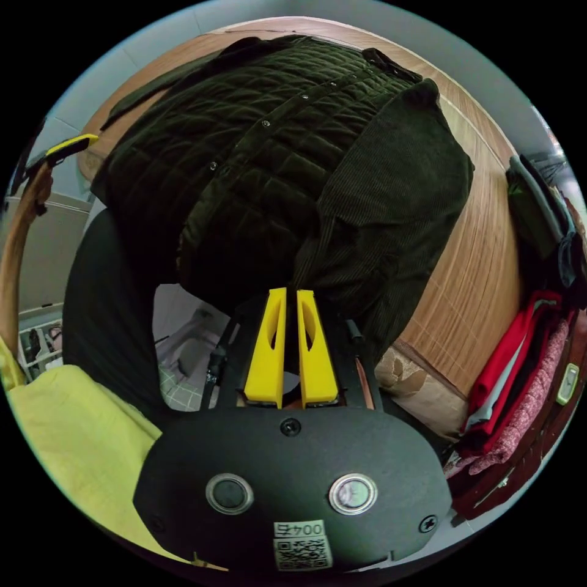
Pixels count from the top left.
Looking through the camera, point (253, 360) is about 71 millimeters away.
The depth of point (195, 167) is 151 millimeters.
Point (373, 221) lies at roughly 169 millimeters from the camera.
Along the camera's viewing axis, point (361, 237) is 172 millimeters out.
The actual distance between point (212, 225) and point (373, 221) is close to 178 millimeters.
